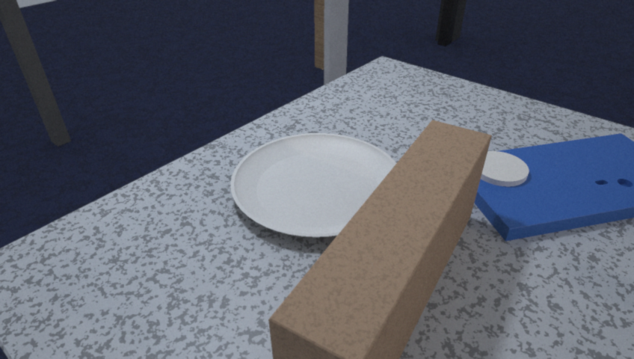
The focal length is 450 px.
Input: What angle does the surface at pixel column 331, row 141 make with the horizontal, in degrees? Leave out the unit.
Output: 31
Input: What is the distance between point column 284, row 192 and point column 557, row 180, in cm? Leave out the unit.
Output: 28
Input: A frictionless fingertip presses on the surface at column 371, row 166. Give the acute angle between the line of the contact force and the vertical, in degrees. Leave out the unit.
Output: 21
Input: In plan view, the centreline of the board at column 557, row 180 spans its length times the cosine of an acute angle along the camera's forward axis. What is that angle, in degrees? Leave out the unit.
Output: 77
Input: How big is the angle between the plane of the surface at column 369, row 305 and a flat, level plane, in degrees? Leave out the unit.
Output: 0
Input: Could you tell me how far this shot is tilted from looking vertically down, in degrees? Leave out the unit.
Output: 54
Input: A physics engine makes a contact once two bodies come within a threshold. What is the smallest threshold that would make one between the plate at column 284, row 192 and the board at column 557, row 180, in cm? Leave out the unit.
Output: 6
